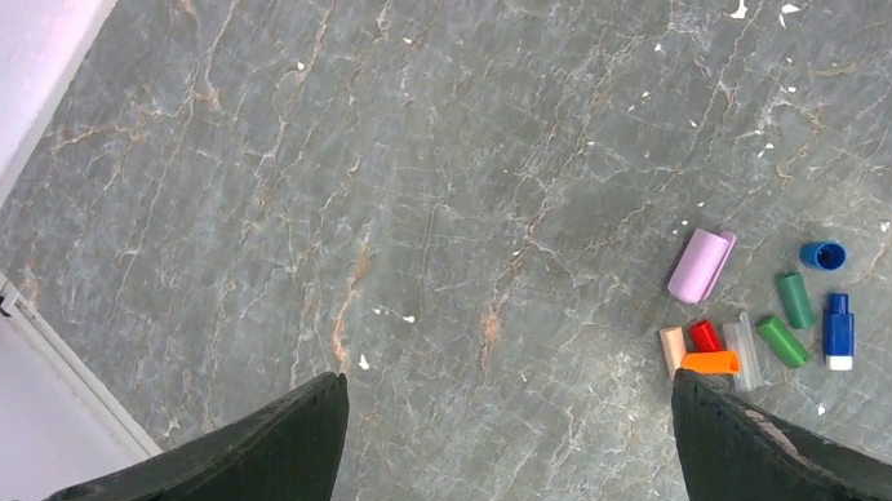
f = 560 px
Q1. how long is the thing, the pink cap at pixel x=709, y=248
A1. About 4.0 cm, I think.

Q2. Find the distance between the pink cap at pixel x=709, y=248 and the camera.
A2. 30.3 cm, roughly.

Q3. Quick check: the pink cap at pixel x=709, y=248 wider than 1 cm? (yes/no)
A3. Yes.

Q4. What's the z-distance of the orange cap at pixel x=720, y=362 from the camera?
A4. The orange cap at pixel x=720, y=362 sits about 30.7 cm away.

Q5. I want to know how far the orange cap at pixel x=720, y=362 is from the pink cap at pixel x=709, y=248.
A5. approx 6.3 cm

